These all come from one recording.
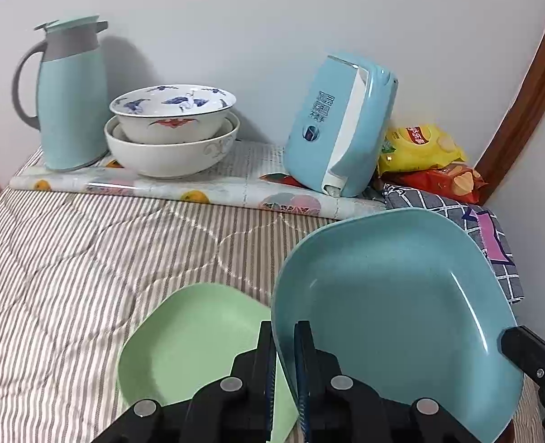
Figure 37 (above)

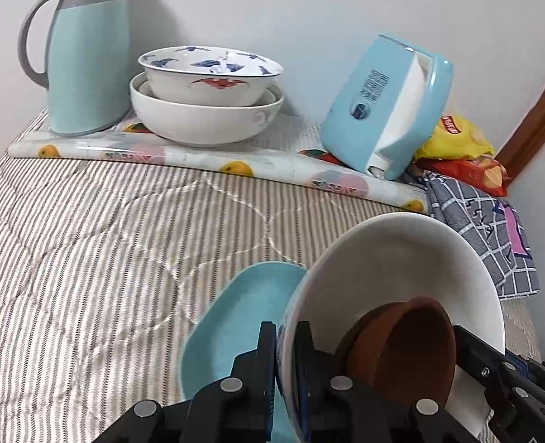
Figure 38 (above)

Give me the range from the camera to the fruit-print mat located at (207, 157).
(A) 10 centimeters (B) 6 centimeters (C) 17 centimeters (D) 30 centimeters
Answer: (D)
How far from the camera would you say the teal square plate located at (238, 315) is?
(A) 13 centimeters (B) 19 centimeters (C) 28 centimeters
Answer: (B)
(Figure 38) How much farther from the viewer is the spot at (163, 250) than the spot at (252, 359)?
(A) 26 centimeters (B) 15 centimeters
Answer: (B)
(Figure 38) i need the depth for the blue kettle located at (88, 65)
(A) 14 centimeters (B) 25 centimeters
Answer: (B)
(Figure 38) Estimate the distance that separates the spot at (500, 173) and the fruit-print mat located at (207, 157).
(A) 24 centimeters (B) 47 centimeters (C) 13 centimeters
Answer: (B)
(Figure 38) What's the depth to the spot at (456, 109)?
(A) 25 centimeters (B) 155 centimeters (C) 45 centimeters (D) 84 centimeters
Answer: (C)
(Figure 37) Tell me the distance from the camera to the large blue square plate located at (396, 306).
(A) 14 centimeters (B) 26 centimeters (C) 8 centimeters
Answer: (A)
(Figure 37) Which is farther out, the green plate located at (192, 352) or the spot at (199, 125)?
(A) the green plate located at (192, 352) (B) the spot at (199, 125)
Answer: (B)
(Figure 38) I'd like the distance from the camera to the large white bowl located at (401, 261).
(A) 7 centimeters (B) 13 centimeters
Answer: (B)
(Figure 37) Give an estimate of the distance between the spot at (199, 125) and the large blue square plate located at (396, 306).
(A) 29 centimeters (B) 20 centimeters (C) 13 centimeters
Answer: (A)
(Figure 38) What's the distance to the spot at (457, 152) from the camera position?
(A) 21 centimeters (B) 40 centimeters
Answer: (B)
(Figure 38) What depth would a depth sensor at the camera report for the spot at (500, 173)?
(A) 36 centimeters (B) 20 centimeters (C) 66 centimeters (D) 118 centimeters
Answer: (A)
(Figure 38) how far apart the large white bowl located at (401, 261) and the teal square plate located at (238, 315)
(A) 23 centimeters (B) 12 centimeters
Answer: (B)
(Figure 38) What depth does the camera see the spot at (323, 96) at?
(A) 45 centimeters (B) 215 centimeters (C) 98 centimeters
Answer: (A)
